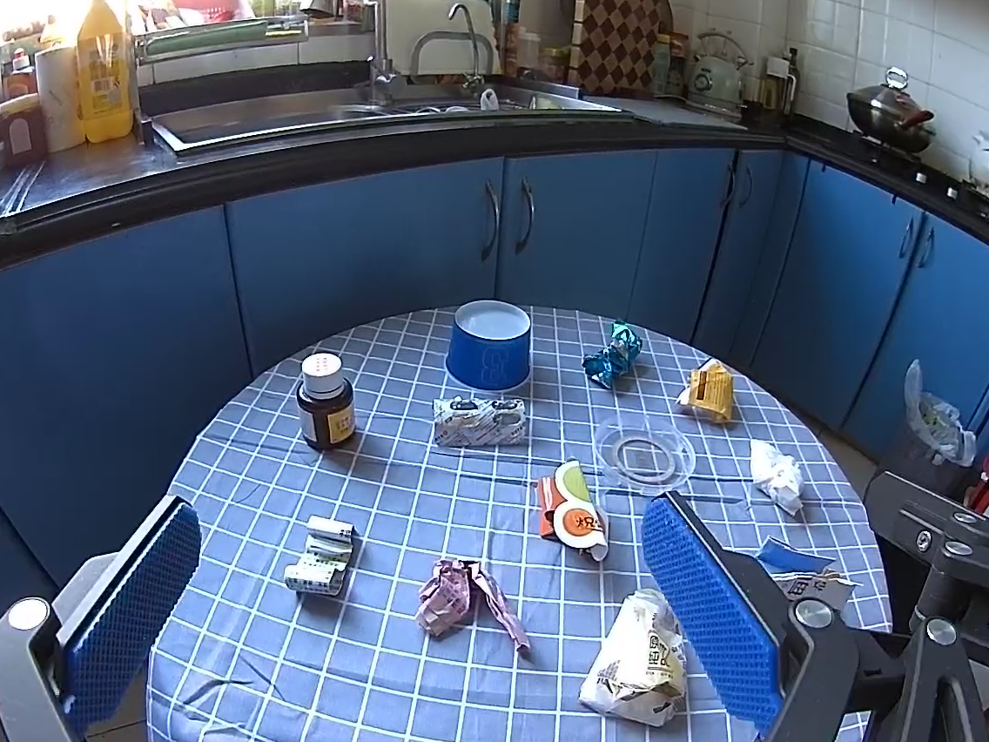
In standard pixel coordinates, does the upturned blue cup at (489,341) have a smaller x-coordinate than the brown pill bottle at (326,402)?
no

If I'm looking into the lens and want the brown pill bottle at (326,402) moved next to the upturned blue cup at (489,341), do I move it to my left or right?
left

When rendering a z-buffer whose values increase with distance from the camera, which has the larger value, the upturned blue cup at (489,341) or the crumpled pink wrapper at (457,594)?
the upturned blue cup

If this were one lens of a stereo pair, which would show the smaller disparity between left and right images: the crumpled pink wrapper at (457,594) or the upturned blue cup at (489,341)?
the upturned blue cup

